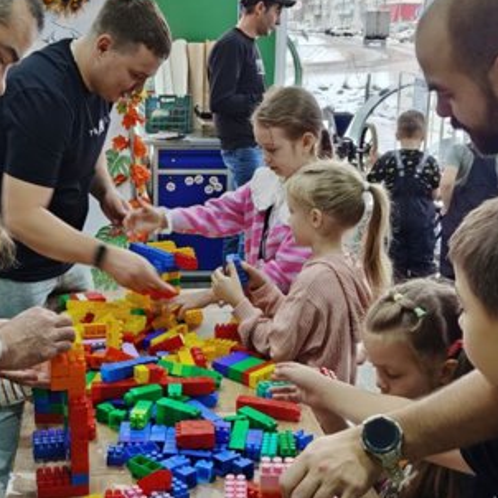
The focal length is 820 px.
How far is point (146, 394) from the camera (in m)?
1.978
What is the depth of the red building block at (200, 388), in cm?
200.8
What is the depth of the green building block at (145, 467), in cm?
167.3
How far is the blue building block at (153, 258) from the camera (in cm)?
259.6
